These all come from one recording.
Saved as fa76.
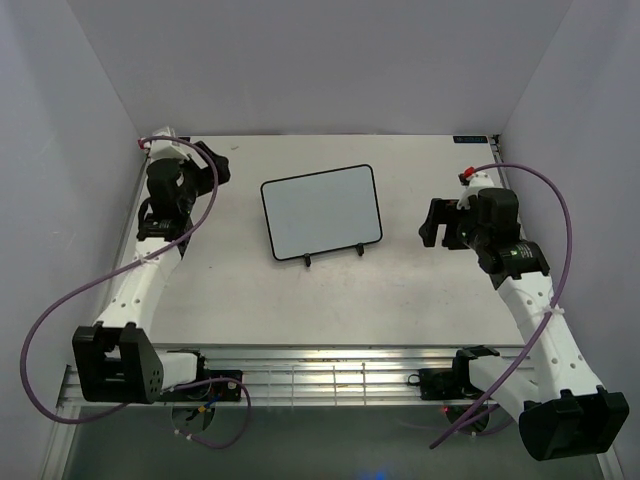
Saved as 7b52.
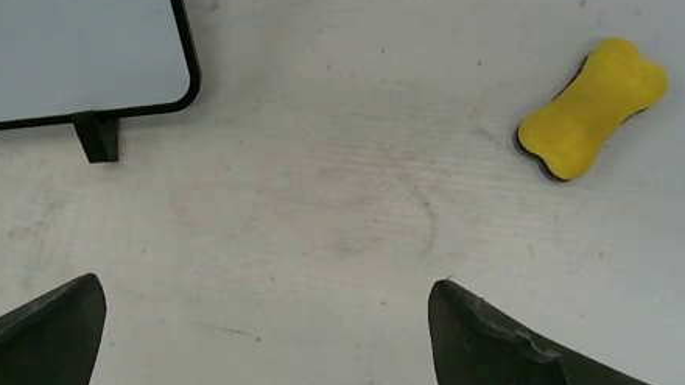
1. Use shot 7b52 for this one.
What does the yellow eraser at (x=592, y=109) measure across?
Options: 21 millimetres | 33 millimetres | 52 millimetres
33 millimetres
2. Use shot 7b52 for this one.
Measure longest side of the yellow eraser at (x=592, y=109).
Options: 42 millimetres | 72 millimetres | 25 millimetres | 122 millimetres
72 millimetres
